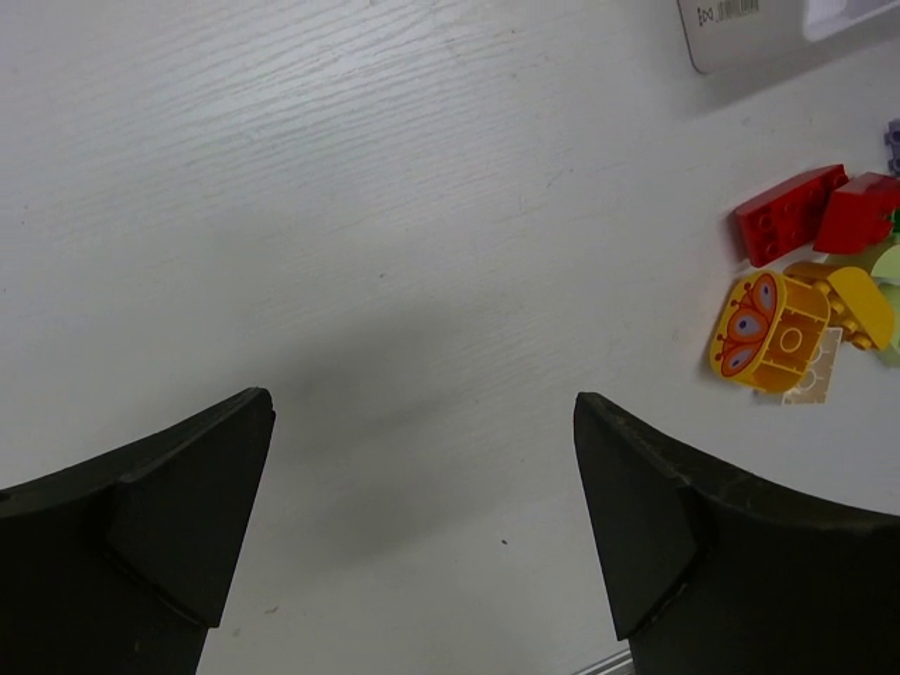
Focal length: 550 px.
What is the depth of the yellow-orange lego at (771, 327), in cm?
29.4
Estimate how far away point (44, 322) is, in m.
0.25
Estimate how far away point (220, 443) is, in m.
0.12
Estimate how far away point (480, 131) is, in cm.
27.2
